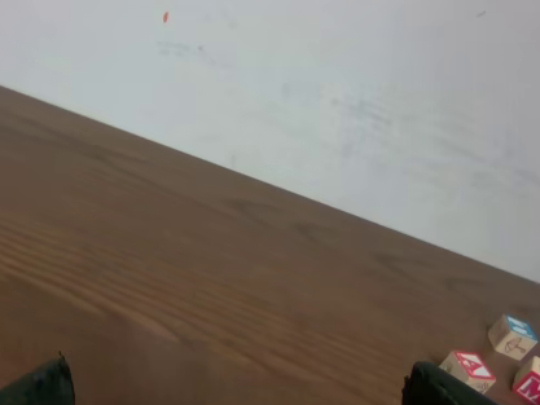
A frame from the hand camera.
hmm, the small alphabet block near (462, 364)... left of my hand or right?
right
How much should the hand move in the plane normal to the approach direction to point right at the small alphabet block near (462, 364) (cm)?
19.0 centimetres to the right, then 18.5 centimetres down
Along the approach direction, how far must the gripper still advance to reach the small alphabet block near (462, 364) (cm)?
20.1 centimetres
